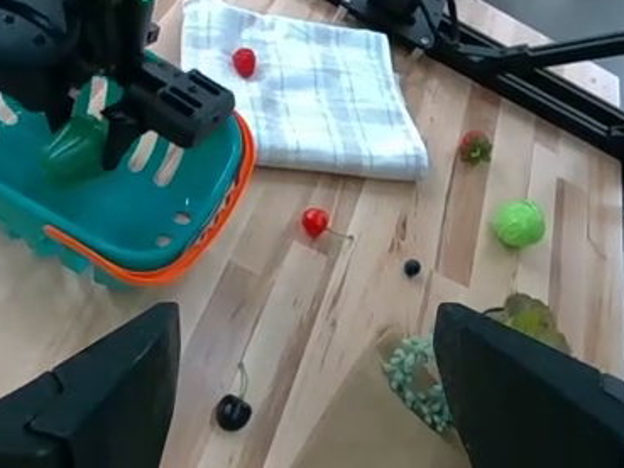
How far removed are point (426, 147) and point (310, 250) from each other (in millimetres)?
217

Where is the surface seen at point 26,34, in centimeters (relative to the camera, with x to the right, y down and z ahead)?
(-15.0, -10.5, 27.5)

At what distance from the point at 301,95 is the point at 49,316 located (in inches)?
12.75

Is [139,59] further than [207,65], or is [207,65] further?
[207,65]

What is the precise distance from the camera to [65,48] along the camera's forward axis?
0.926 feet

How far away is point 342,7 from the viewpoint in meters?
0.699

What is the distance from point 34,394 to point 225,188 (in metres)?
0.328

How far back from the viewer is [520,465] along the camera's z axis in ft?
0.267

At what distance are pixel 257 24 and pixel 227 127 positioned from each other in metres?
0.233

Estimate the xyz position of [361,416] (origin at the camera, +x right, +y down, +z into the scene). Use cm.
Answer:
(3.8, 14.6, 44.0)

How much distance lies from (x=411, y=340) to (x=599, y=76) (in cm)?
59.2

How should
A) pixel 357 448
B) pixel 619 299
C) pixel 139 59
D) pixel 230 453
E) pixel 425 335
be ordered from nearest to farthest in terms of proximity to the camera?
pixel 139 59, pixel 230 453, pixel 357 448, pixel 425 335, pixel 619 299

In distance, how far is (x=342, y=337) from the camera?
1.541ft

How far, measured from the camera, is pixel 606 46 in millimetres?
656

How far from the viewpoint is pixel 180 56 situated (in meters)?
0.561

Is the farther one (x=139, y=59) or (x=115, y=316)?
(x=115, y=316)

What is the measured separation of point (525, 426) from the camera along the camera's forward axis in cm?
8.0

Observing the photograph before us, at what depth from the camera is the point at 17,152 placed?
43.0cm

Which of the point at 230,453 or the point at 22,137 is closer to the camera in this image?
the point at 230,453

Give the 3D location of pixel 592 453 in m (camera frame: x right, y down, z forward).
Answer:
(0.033, 0.026, 0.067)

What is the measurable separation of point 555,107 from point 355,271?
0.416 meters

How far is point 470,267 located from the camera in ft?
1.846

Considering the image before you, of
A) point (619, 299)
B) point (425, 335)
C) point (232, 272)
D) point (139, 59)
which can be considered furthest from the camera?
point (619, 299)
